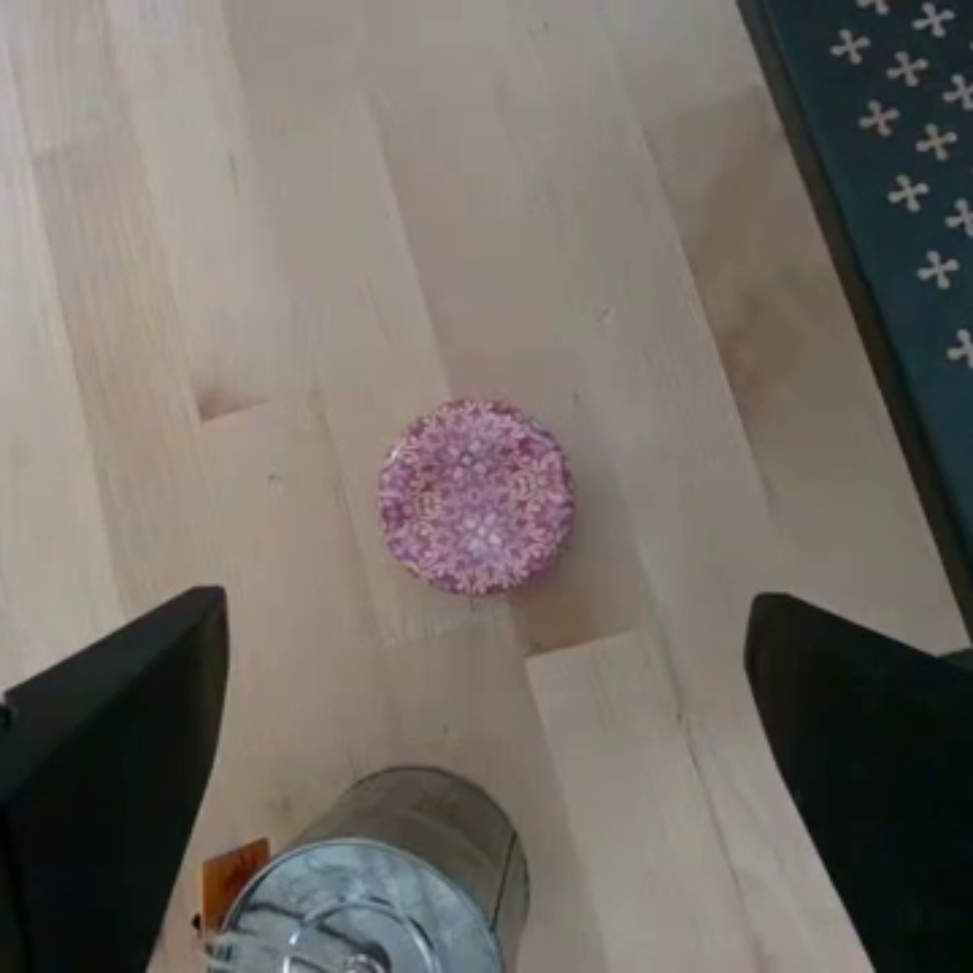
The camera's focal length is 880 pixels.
hand-frame displacement to the silvery holder located at (379, 871): 2 centimetres to the left, 11 centimetres down and 7 centimetres forward.
TCP to the pink holder located at (474, 501) along tool axis: 16 centimetres.
